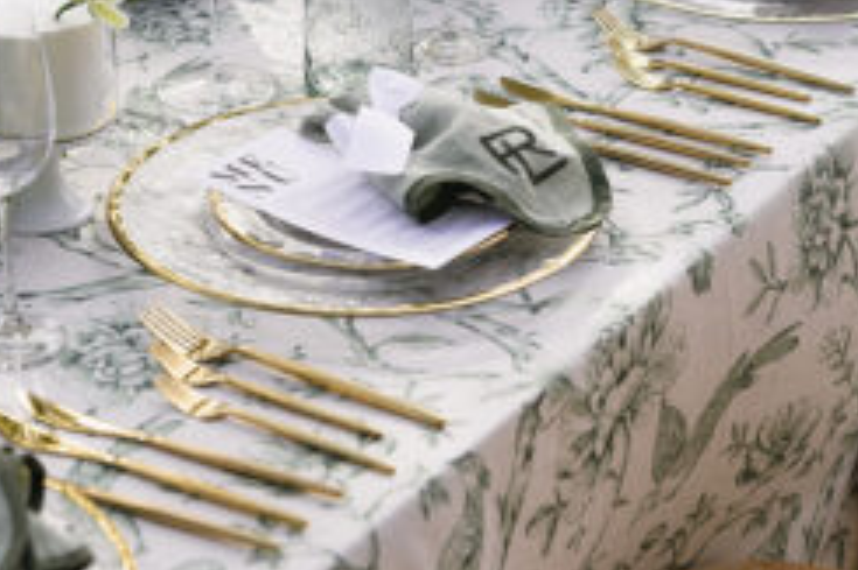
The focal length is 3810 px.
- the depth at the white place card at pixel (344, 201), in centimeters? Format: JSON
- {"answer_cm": 253.0}
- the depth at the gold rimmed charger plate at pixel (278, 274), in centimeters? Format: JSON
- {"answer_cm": 246.5}
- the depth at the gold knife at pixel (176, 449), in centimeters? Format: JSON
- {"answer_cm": 226.9}
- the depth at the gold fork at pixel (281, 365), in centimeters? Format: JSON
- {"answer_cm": 236.0}
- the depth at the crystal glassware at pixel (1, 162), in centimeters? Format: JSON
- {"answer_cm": 237.0}
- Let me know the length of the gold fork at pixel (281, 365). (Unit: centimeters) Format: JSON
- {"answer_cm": 20.3}
